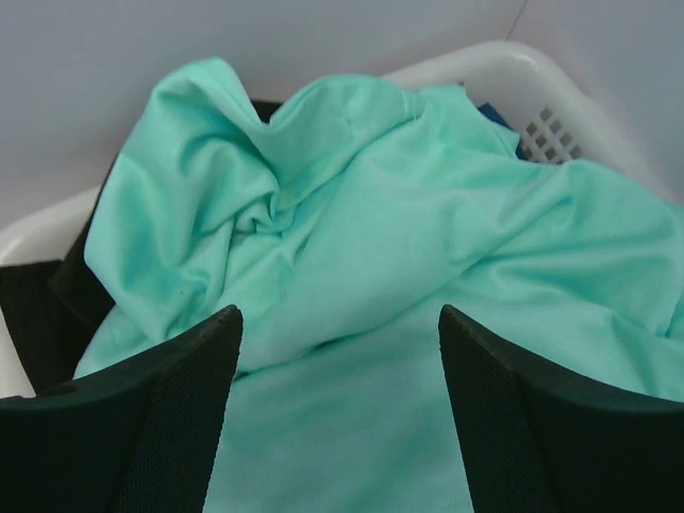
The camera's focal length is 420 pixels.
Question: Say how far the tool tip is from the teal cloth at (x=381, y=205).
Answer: 65 millimeters.

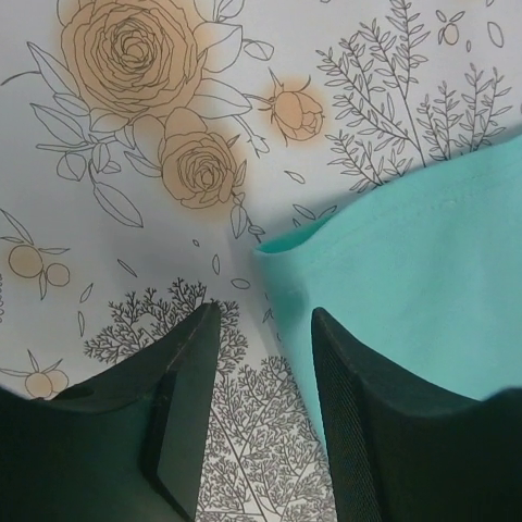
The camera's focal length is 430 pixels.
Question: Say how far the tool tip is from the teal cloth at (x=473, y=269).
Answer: 101 millimeters.

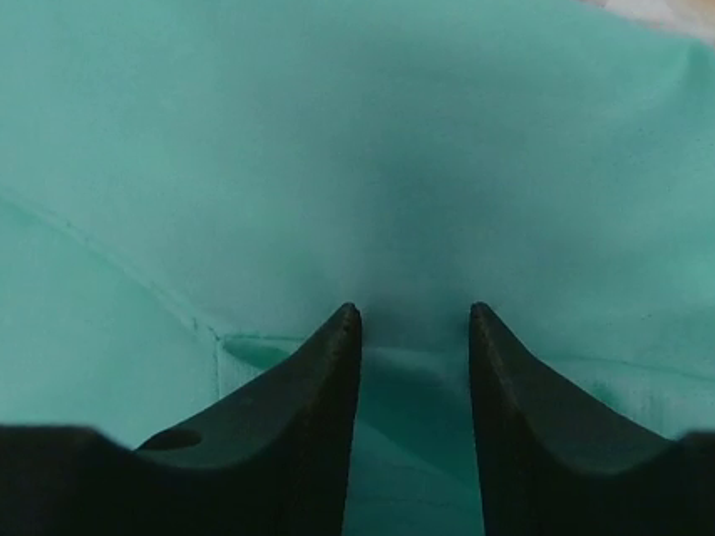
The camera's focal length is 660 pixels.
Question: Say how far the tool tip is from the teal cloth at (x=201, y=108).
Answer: 71 millimeters.

